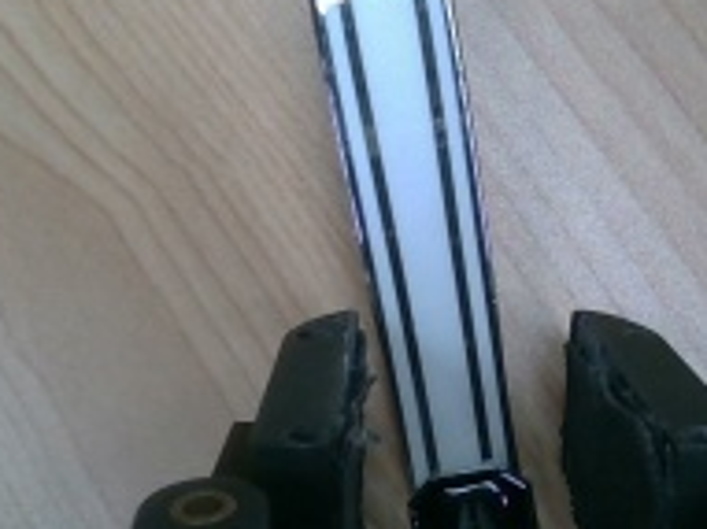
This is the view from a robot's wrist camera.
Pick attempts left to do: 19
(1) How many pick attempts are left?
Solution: 19 pick attempts
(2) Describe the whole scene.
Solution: A light wood-grain surface fills the background. A long, glossy, whitish strip with dark lengthwise lines runs from the top of the view down to a shiny black part at the bottom. Black gripper fingers with rough inner edges sit on either side of its lower end.
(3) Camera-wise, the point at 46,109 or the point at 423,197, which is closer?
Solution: point at 423,197
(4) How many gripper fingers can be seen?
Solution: There are two gripper fingers.
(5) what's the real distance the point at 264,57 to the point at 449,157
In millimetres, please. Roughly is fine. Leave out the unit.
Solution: 39
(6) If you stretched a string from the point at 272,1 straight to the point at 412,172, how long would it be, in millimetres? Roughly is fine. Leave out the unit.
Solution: 43
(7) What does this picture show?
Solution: A long, shiny pale strip with dark lines along it lies on a wood-grain surface between two black gripper fingers.
